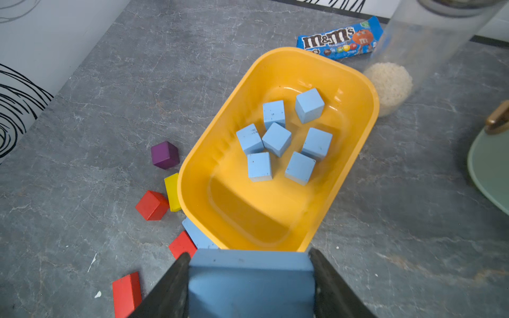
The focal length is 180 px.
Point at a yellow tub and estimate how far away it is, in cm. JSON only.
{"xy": [267, 215], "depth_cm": 24.4}
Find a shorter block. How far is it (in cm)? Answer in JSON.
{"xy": [248, 135], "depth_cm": 25.2}
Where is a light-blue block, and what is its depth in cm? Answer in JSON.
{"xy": [246, 284], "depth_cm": 8.0}
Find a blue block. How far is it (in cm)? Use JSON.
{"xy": [301, 164], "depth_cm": 22.6}
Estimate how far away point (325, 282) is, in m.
0.073
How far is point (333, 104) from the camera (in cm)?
26.3
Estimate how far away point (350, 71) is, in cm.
21.4
